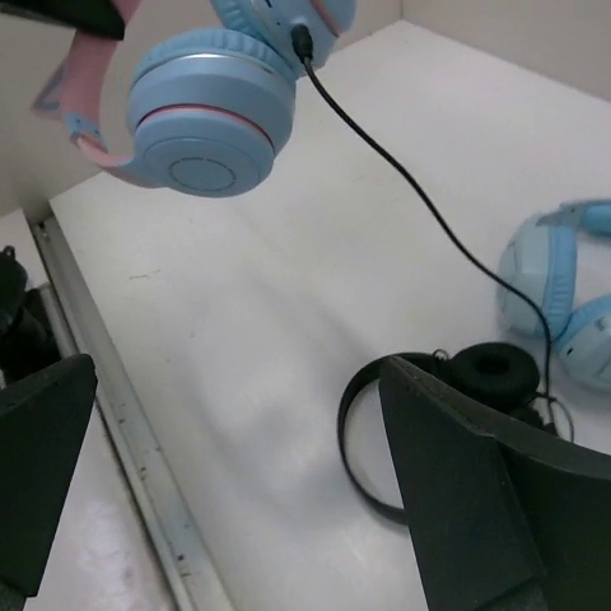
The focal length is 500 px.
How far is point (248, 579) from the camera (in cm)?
39.4
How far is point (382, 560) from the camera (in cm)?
38.0
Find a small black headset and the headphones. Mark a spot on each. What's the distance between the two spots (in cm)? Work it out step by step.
Small black headset: pixel (495, 374), depth ≈ 40.4 cm
Headphones: pixel (210, 108), depth ≈ 22.3 cm
Gap across the image ≈ 26.1 cm
Depth gap = 40.4 − 22.3 = 18.1 cm
Straight-line distance = √(gap across the image² + depth gap²) = √(26.1² + 18.1²) = 31.8 cm
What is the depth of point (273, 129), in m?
0.240
